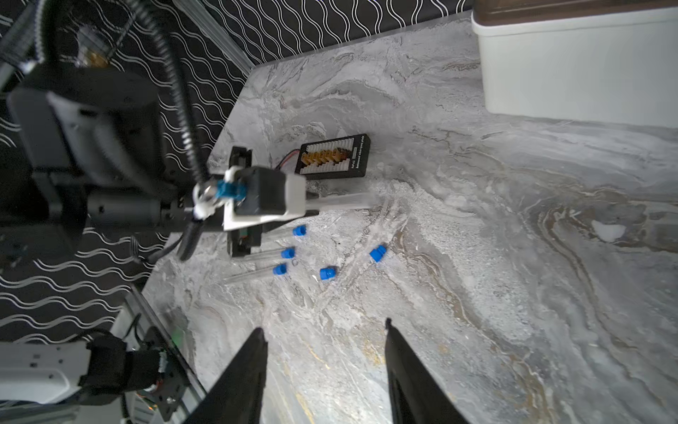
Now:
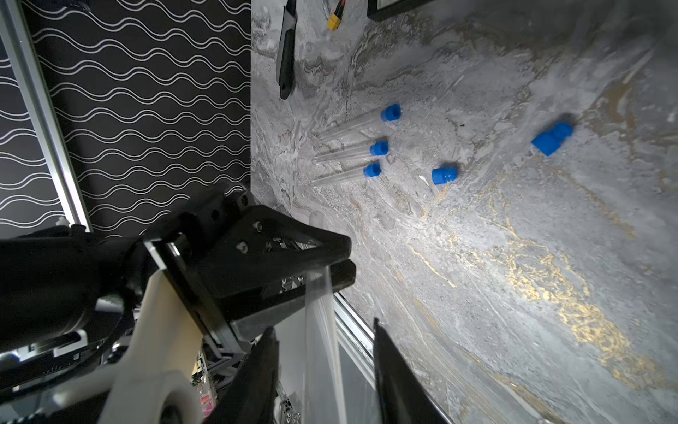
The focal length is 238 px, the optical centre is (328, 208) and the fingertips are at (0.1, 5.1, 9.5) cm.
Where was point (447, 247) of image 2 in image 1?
[326, 332]
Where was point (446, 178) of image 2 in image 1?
[328, 275]
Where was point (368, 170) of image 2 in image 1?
[276, 269]
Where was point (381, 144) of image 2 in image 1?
[289, 250]
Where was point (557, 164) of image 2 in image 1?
[382, 268]
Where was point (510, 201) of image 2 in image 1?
[362, 292]
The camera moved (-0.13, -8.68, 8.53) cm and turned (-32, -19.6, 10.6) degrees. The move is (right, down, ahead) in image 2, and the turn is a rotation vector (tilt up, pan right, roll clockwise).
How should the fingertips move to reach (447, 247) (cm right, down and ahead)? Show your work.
Same point in image 1: (326, 332)
Lens distortion: small, but non-square pixels can throw off triangulation
Estimated depth ~ 25.8 cm
Right of the camera ~ 12.9 cm
Down from the camera ~ 4.0 cm
Offset = (right, down, depth) - fingertips = (12.9, 4.0, 25.8) - (0.1, 5.1, 9.5) = (12.8, -1.1, 16.3) cm
Between the fingers? no
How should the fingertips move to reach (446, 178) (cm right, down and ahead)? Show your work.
Same point in image 1: (328, 275)
Lens distortion: small, but non-square pixels can throw off triangulation
Estimated depth ~ 23.7 cm
Right of the camera ~ 11.7 cm
Down from the camera ~ -2.8 cm
Offset = (right, down, depth) - fingertips = (11.7, -2.8, 23.7) - (0.1, 5.1, 9.5) = (11.6, -7.9, 14.2) cm
Between the fingers? no
